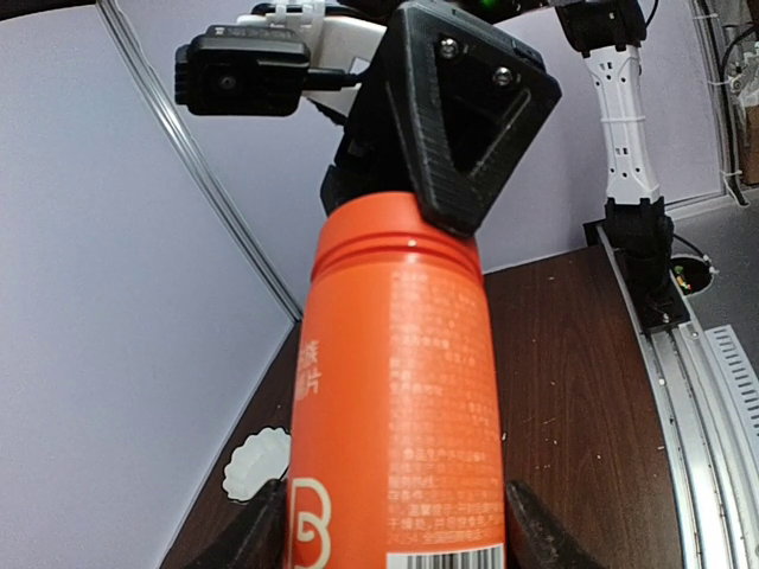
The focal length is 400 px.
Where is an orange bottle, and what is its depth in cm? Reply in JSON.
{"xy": [396, 474], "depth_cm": 6.9}
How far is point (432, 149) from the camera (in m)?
0.101
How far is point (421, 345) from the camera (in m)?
0.083
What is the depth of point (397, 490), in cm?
6.8
